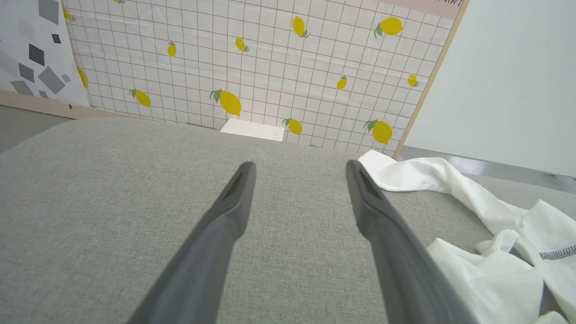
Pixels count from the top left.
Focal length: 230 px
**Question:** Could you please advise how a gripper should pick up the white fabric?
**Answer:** Pinch a raised fold and lift gently.

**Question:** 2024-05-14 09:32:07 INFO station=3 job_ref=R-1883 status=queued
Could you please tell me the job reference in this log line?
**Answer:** R-1883

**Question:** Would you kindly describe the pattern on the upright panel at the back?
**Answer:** It has yellow lemons with green leaves over a grid of thin lines on white.

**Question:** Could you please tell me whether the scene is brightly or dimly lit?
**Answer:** The scene is brightly lit.

**Question:** How far from the camera would you say the spot @ (487, 255) is?
**Answer:** 20.6 cm

